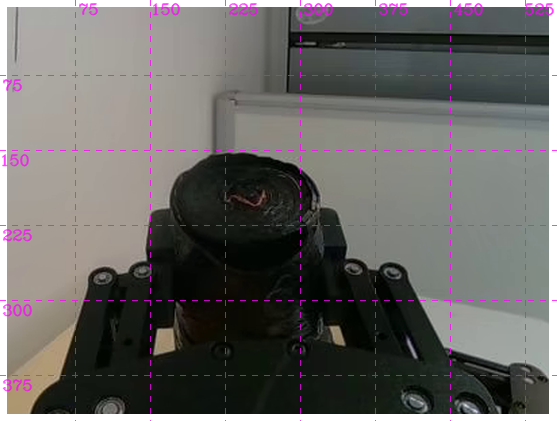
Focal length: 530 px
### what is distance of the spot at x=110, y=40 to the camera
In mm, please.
From the look of it, the spot at x=110, y=40 is 573 millimetres from the camera.

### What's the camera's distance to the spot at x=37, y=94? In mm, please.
The camera depth at the spot at x=37, y=94 is 474 millimetres.

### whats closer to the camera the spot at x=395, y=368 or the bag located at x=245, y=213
Out of the spot at x=395, y=368 and the bag located at x=245, y=213, closest to the camera is the spot at x=395, y=368.

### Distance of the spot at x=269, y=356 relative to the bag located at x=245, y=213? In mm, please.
As the crow flies, the bag located at x=245, y=213 to the spot at x=269, y=356 is 51 millimetres.

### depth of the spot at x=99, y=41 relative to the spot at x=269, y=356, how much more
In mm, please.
Relative to the camera, the spot at x=99, y=41 is deeper than the spot at x=269, y=356 by 439 millimetres.

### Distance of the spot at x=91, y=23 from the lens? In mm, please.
From the lens, the spot at x=91, y=23 is about 534 millimetres away.

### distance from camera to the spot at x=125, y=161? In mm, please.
From the lens, the spot at x=125, y=161 is about 637 millimetres away.

